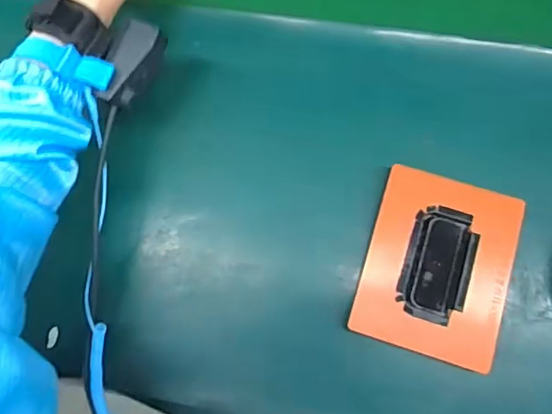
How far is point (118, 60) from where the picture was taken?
38.3 cm

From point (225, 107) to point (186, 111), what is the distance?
35mm

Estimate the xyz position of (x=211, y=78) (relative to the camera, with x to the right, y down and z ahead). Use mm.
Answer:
(-58, -120, 466)

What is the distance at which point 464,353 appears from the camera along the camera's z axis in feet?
1.27

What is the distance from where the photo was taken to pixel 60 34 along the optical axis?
37.6cm

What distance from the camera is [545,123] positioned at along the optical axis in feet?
1.36

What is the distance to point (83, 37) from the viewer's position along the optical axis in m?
0.38

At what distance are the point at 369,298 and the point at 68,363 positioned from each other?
250 millimetres

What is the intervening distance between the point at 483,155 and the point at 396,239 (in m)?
0.11

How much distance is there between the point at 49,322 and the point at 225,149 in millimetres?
202

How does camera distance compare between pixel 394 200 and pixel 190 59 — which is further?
pixel 190 59

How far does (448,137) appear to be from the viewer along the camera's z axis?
1.437 ft

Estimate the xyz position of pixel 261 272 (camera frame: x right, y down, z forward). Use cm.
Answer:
(-1.0, 5.2, 43.3)

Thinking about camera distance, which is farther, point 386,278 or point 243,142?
point 243,142

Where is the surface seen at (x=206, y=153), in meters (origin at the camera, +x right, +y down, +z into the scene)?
(-0.062, -0.050, 0.467)

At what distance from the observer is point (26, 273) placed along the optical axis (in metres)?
0.38

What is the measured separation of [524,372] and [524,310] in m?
0.05

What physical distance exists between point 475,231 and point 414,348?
0.10m

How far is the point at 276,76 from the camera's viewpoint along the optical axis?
1.499ft

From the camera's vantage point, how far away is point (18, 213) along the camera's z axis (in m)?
0.35

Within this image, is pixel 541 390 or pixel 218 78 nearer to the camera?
pixel 541 390
